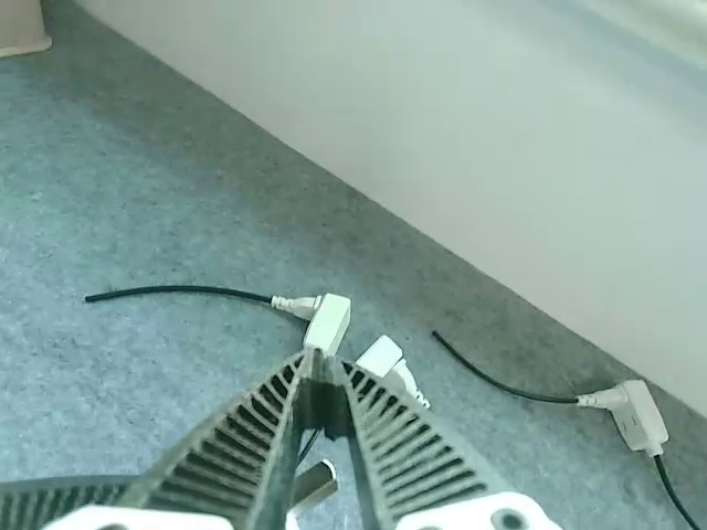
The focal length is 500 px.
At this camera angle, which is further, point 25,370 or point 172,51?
point 172,51

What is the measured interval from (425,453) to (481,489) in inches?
0.47

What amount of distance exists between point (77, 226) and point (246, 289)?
0.14 metres

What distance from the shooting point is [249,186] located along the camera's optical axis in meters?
0.46

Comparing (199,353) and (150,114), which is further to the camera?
(150,114)

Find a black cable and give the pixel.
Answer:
[310,442]

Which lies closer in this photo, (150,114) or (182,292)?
(182,292)

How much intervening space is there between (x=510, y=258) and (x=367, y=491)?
375 mm

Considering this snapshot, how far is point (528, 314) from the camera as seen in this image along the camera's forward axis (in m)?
0.45

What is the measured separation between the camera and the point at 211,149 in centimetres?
47.4

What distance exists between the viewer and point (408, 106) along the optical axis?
1.338ft

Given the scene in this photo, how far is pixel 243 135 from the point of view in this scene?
49.8cm

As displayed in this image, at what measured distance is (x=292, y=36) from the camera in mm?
430

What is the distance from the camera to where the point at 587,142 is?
348mm

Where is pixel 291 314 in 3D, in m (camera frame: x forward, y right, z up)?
(0.383, -0.059, -0.037)

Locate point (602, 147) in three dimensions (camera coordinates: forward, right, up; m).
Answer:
(0.344, 0.161, 0.081)

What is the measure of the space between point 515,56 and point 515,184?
0.320ft

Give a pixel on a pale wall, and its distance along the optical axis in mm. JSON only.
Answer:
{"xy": [530, 144], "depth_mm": 370}

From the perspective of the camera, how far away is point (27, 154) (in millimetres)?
411
